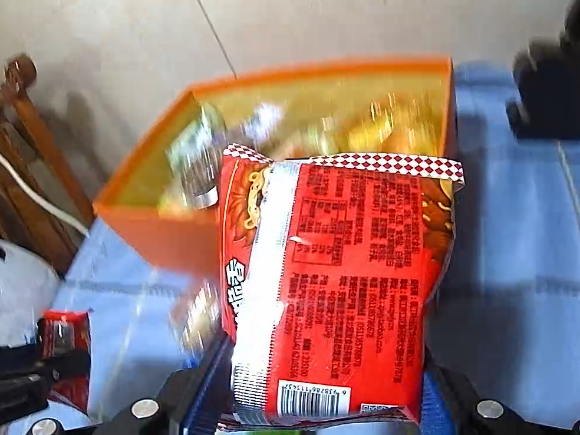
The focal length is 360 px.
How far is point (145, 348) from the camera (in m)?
0.337
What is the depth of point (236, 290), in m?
0.101
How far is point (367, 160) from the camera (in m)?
0.111
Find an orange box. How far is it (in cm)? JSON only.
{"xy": [171, 239], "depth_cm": 30.4}
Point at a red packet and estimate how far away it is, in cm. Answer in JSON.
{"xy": [335, 250], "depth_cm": 9.9}
